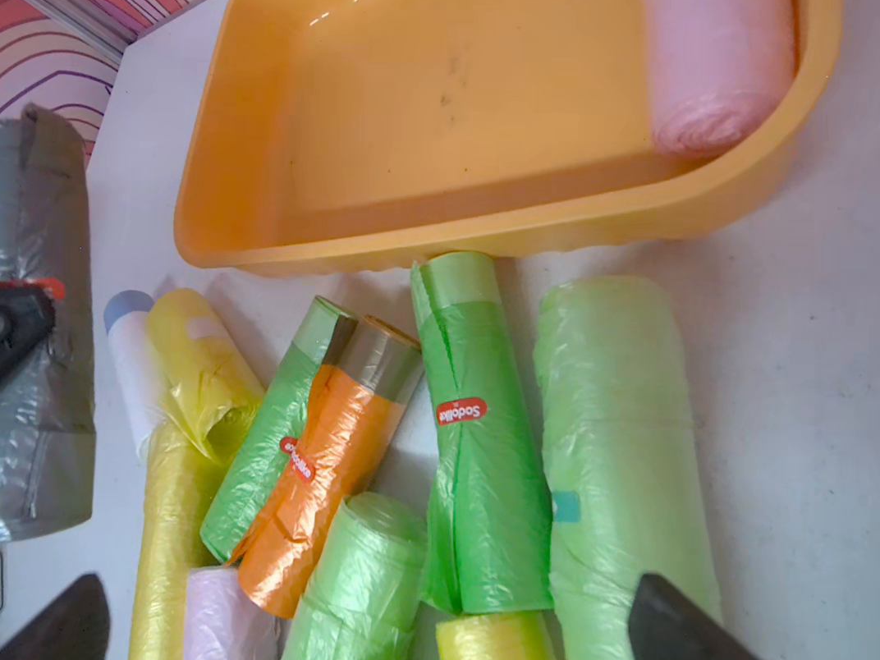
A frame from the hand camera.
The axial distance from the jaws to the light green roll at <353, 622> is 0.09 meters.
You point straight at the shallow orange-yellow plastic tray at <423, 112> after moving 0.03 meters right and 0.02 meters up.
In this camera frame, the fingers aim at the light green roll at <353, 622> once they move down.
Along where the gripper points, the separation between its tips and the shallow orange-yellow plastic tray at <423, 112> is 0.31 meters.
